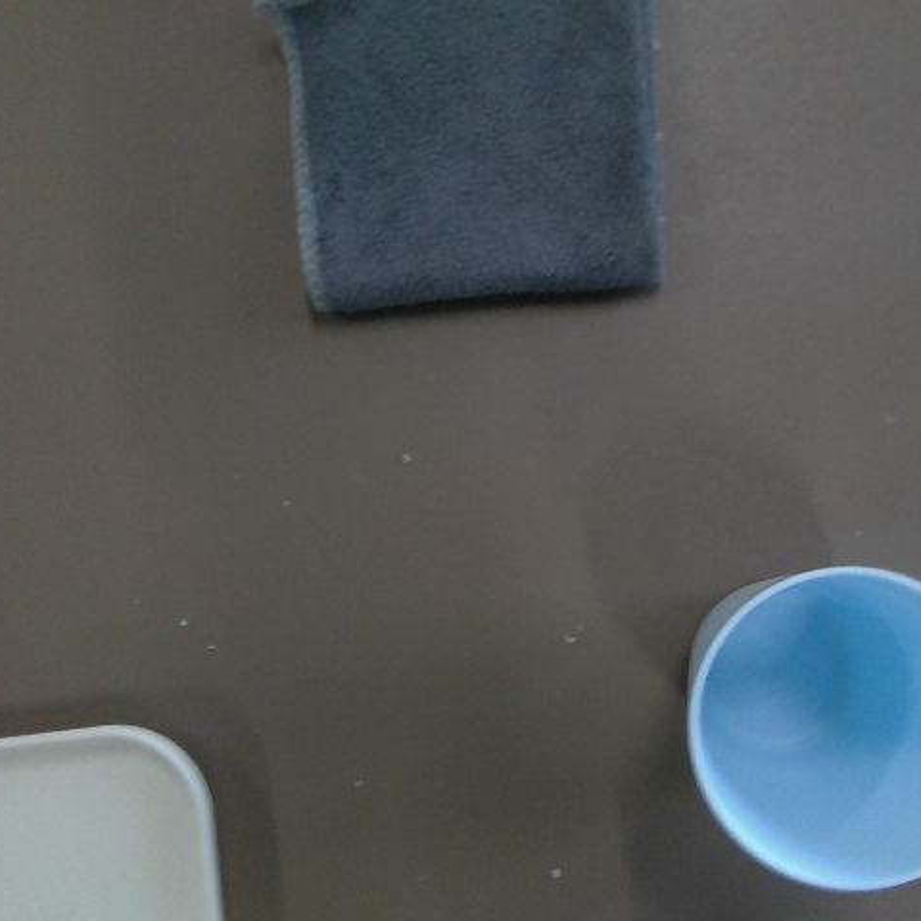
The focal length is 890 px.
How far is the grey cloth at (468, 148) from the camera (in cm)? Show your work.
True size ≈ 12.4 cm
Endpoints: (293, 157), (654, 140)
Size in pixels = sqrt((654 - 293)^2 + (157 - 140)^2) = 361 px
Depth = focal length * true size / size in pixels = 890 * 12.4 / 361 = 30.6 cm
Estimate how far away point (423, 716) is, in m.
0.303
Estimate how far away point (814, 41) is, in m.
0.310
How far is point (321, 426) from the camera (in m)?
0.311
